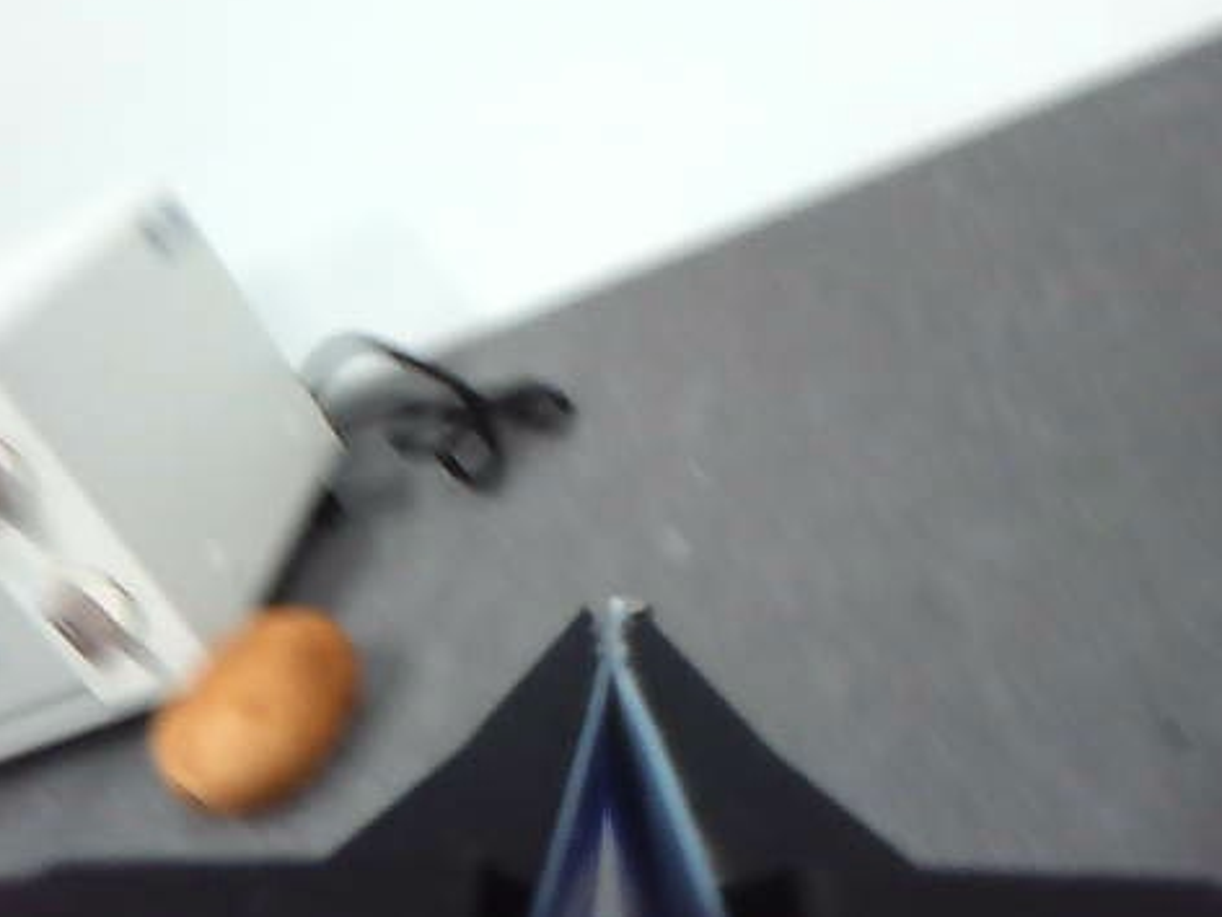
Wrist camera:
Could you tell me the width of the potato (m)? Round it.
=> roughly 0.06 m
